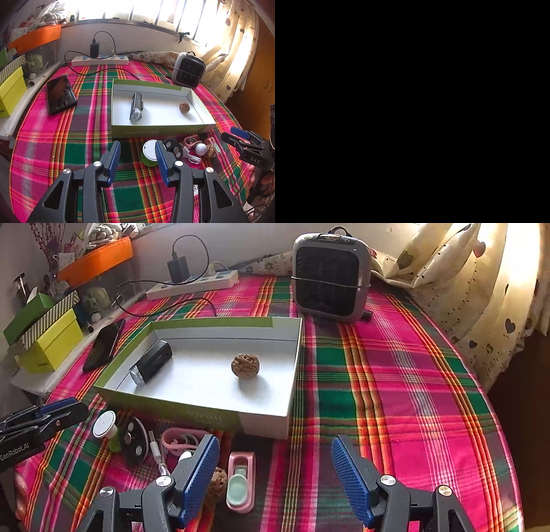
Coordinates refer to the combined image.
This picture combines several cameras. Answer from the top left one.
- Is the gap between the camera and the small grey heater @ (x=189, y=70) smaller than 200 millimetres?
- No.
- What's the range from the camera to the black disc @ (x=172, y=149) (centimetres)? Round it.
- Close to 16 centimetres.
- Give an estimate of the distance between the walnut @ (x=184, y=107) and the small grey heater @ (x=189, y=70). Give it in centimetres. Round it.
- Close to 18 centimetres.
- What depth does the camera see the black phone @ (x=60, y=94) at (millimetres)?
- About 213 millimetres.
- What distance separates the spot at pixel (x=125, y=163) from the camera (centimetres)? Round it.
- 15 centimetres or so.
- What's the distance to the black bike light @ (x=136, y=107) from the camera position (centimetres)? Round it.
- Somewhere near 20 centimetres.
